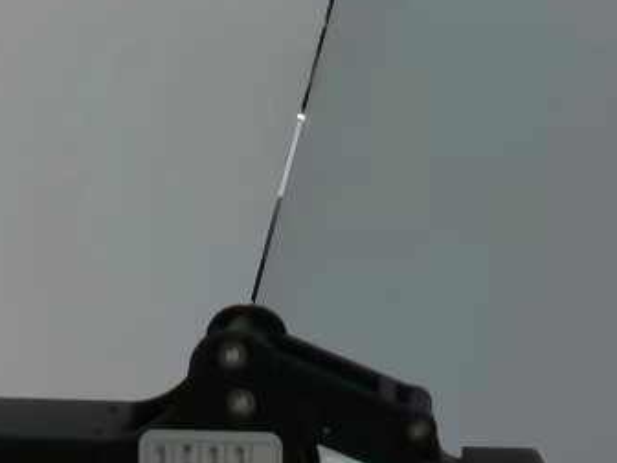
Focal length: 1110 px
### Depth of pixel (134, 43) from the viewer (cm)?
Roughly 82.2 centimeters.

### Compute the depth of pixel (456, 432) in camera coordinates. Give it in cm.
Roughly 68.5 centimeters.

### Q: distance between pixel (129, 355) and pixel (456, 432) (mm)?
Roughly 275 millimeters.

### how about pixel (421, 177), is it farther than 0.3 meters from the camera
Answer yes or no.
Yes.

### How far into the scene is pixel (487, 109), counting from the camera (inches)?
Roughly 28.9 inches.

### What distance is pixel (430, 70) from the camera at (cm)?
Roughly 78.9 centimeters.

